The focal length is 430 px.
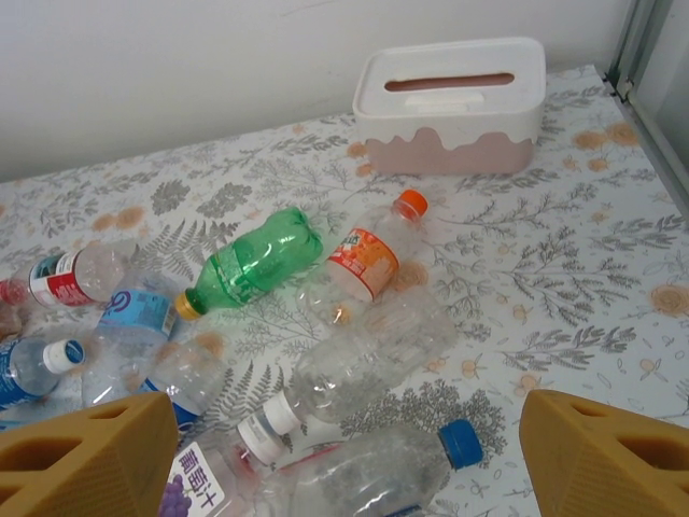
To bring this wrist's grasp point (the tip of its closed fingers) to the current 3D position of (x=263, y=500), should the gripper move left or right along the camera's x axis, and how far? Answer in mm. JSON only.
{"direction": "left", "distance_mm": 60}

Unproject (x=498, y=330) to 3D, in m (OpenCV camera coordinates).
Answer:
(0.134, 0.063, 0.369)

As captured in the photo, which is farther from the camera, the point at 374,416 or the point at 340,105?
the point at 340,105

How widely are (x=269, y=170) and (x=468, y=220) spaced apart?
0.869 ft

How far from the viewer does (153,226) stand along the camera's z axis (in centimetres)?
54.5

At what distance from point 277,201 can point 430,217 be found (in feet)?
0.61

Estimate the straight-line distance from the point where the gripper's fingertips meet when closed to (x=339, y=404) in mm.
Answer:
250

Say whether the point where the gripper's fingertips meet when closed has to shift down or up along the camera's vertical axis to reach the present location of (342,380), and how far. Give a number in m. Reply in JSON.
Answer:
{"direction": "down", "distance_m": 0.063}

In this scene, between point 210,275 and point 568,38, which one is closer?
point 210,275

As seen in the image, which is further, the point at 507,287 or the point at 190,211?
the point at 190,211

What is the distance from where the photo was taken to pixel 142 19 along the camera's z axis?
1.728ft

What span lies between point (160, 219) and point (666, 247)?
0.56 meters

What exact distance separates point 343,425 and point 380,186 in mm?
266

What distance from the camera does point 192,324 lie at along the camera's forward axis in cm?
44.6

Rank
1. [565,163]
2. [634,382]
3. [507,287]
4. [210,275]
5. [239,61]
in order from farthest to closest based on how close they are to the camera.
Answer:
[239,61], [565,163], [210,275], [507,287], [634,382]

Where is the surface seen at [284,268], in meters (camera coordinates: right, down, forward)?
(-0.059, 0.011, 0.414)

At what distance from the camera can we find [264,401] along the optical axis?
38.2cm

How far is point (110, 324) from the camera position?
408 millimetres

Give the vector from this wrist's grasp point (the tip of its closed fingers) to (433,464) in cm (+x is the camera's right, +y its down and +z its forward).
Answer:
(5.9, 10.7, 19.4)

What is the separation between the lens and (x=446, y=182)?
1.559 ft

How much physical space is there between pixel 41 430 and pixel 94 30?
0.62 m

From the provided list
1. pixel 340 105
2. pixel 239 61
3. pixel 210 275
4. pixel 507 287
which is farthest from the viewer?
pixel 340 105

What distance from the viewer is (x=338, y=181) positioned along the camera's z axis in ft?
1.69

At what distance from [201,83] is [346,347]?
456mm

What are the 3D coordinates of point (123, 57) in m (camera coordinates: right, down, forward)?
(-0.299, -0.269, 0.565)

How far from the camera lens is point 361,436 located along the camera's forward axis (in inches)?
11.92

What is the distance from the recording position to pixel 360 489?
11.22 inches
